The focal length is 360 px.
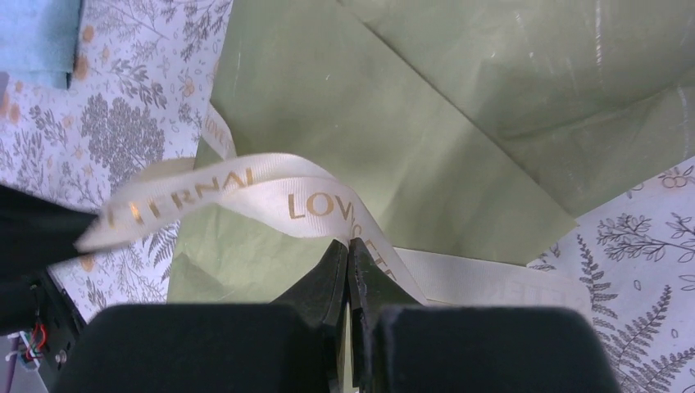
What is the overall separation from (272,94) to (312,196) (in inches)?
4.06

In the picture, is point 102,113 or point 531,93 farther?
point 102,113

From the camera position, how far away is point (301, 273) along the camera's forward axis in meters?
0.21

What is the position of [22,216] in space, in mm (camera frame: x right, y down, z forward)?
(-133, 6, 142)

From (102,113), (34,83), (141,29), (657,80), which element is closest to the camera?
(657,80)

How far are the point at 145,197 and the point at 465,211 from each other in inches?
5.58

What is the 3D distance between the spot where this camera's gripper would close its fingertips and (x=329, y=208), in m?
0.03

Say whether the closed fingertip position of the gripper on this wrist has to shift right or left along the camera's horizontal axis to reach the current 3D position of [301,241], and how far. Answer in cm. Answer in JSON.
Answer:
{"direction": "left", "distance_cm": 2.9}

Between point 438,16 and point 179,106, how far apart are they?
0.26 metres

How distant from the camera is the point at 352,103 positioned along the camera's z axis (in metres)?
0.18

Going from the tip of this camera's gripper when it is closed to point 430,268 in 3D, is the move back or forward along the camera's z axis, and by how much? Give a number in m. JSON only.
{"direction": "forward", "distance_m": 0.031}

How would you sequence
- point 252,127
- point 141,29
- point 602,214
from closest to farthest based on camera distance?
point 602,214
point 252,127
point 141,29

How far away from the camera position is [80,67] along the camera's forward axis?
405 millimetres

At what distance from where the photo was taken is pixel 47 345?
1.400ft

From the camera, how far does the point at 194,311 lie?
34 mm

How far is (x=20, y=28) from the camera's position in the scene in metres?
0.40

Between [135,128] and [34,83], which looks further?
[34,83]

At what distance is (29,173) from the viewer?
46.4 centimetres

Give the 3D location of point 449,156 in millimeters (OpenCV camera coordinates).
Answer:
(47, -21, 168)

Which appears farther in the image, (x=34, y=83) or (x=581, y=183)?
(x=34, y=83)

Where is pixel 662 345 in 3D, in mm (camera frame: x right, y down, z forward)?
(151, 70, 170)

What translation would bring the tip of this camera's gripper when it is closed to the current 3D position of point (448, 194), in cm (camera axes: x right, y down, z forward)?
(4.8, -2.1, 2.2)

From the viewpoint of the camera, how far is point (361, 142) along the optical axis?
188mm

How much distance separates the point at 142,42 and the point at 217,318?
16.21 inches

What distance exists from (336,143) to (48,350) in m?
0.48

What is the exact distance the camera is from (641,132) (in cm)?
15.0

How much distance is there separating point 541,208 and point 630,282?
70 millimetres
